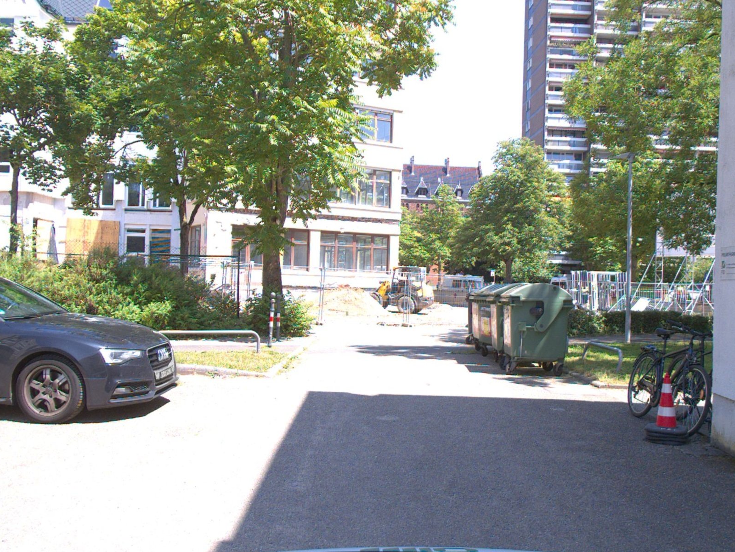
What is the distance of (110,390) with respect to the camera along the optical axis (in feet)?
23.6

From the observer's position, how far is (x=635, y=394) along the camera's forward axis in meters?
8.68

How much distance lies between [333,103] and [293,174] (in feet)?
6.28

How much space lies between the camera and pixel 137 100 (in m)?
17.4

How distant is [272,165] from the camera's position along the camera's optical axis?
16330mm

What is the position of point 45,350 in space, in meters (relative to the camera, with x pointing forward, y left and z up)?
(7.35, 3.17, -0.70)

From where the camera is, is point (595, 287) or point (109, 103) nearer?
point (109, 103)

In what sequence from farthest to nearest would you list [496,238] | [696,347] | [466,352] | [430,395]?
[496,238] > [466,352] > [430,395] > [696,347]

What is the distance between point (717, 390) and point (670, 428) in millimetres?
545

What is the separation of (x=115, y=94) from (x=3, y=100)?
2459mm

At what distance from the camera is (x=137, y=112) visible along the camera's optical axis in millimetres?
18473

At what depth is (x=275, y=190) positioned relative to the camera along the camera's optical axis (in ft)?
63.0

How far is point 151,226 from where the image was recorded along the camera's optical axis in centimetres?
4997

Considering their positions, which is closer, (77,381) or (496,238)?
(77,381)

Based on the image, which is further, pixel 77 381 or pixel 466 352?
pixel 466 352

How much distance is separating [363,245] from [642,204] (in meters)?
27.3

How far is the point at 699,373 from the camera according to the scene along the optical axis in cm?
739

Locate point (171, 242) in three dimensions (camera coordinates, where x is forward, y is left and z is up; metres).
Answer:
(49.98, 13.16, 2.17)

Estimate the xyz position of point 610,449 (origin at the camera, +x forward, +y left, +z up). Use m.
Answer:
(6.66, -2.19, -1.49)

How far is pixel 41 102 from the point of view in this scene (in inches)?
700

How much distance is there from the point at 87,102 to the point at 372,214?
3204 centimetres

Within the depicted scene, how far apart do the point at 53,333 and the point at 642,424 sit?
20.0 feet

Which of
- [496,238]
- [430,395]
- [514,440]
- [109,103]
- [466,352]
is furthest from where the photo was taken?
[496,238]
